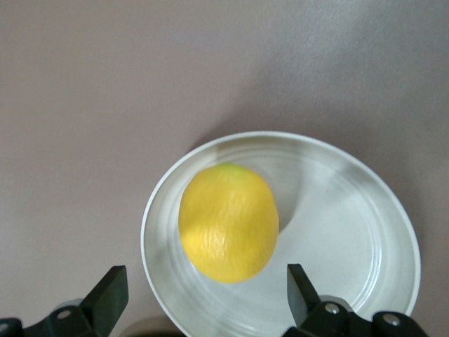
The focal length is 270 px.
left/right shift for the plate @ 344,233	Right by 95 millimeters.
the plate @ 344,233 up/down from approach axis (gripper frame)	Up by 11 millimeters.
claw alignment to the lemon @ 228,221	Right by 12 millimeters, then up by 27 millimeters.
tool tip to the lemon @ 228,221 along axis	6 millimeters.
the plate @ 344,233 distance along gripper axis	29 millimeters.
